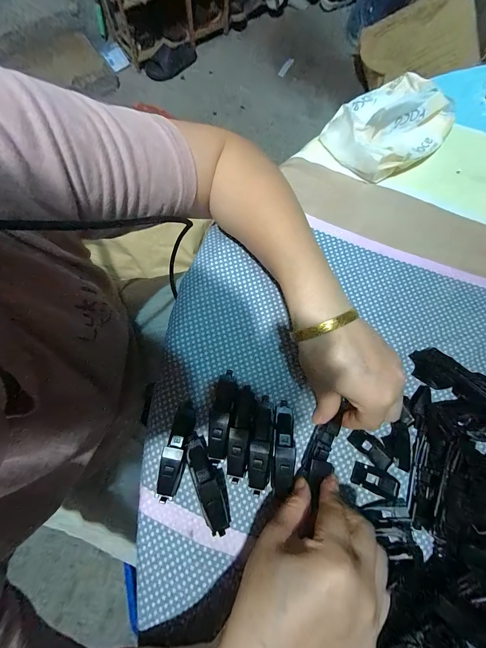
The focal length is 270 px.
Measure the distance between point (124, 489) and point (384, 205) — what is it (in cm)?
58.5

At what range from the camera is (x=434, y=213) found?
1.021ft

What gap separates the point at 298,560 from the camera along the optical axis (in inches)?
6.14

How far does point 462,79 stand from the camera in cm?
37.9

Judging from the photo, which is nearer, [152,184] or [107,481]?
[152,184]

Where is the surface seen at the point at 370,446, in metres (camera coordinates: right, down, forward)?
(0.119, 0.115, 0.251)

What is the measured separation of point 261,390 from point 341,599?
147mm

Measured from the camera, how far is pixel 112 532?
44.3cm

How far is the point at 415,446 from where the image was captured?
24.6cm

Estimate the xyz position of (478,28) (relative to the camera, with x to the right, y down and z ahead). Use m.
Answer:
(1.097, -1.375, 1.250)

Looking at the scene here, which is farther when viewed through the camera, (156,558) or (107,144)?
(156,558)

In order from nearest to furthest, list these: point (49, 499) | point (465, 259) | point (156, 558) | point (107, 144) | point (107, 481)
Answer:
point (107, 144) < point (156, 558) < point (49, 499) < point (465, 259) < point (107, 481)

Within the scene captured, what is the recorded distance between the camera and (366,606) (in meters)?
0.145

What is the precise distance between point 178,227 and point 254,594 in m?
0.820

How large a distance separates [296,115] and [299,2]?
0.901m

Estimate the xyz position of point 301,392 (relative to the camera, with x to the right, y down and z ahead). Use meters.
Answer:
(0.057, 0.067, 0.262)

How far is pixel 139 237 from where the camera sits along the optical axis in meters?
0.853

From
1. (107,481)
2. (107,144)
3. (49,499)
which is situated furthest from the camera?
(107,481)

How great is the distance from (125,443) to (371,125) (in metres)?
0.596

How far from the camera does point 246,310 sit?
281 mm

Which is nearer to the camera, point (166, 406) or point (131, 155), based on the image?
point (131, 155)

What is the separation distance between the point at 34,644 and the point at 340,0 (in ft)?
9.434

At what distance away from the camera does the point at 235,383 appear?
26.1 centimetres
